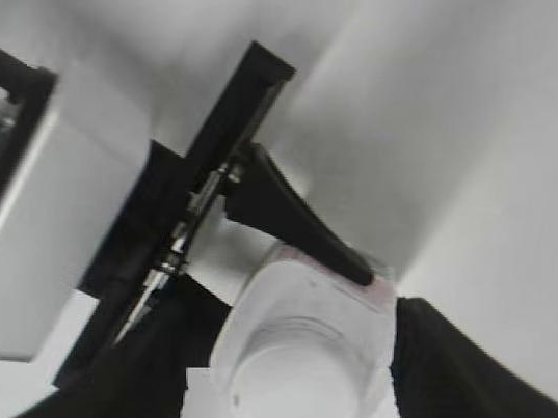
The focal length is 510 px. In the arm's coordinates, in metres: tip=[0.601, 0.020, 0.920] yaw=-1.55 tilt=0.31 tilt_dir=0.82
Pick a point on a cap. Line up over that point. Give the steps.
Cap: pixel (299, 398)
Going straight down, the gripper lands at: (321, 274)
Offset right in the image ~ -0.001 m
Offset up in the image ~ -0.026 m
Image right, in the arm's axes = (cos(yaw), sin(yaw)) = (cos(-1.55), sin(-1.55)) = (0.021, -1.000)
Image up, in the arm's axes = (-sin(yaw), cos(yaw)) = (1.000, 0.021)
Move = offset right * image right + offset up * image up = -0.001 * (0.021, -1.000) + (-0.026) * (1.000, 0.021) = (-0.026, 0.000) m
New position = tip + move = (0.601, 0.020) + (-0.026, 0.000) = (0.575, 0.020) m
Distance to move = sqrt((-0.026)**2 + 0.000**2) = 0.026 m
Lined up before the move (within 0.02 m)? 0.026 >= 0.02, so no
